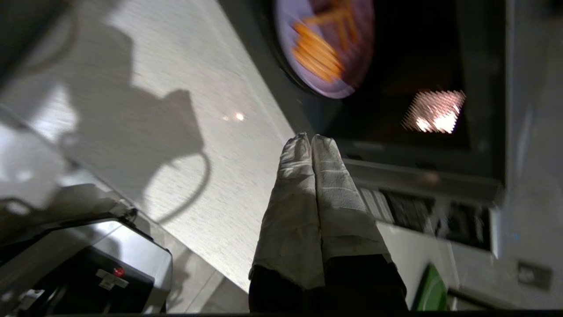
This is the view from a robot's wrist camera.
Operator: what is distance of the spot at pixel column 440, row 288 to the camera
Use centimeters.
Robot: ~122.0 centimeters.
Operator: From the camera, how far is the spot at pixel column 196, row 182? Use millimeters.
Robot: ~348 millimeters.
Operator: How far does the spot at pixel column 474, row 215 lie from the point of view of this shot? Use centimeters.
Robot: ~30.3 centimeters.
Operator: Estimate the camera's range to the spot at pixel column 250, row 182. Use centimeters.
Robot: ~40.6 centimeters.
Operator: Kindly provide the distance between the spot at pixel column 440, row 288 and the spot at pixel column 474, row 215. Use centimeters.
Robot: ~113.8 centimeters.
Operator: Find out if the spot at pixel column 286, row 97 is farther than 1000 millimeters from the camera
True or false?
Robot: False.
